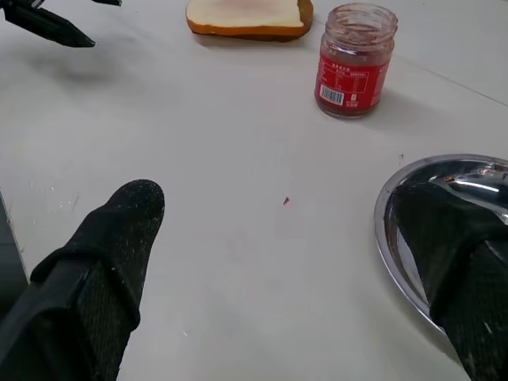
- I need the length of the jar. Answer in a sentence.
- The overall length of the jar works out to 3.6 inches.
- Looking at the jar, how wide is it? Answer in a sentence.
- To fit around the jar, the fingers should spread 2.1 inches.
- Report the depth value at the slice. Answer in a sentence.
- The range from the camera to the slice is 16.5 inches.
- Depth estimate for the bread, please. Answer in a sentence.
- The bread appears at a camera distance of 15.5 inches.
